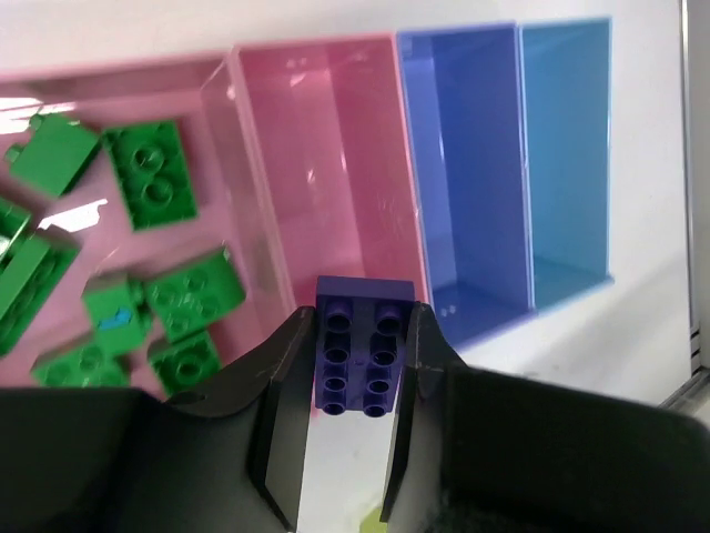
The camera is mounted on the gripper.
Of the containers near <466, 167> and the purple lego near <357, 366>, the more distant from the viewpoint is the containers.
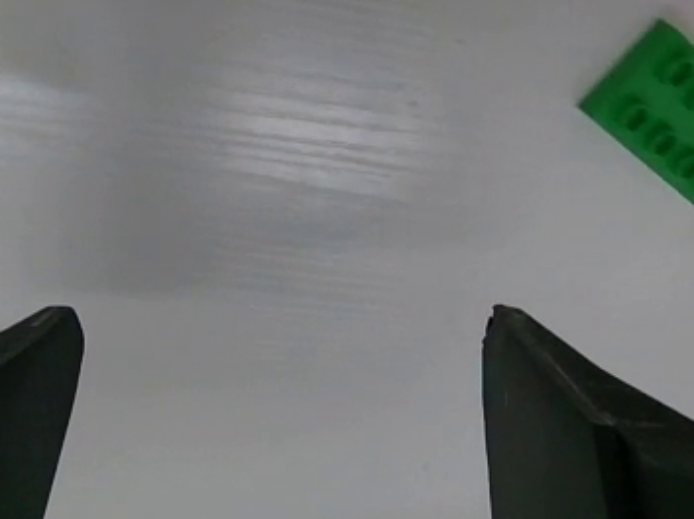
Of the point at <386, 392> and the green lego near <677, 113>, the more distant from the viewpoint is the point at <386, 392>.
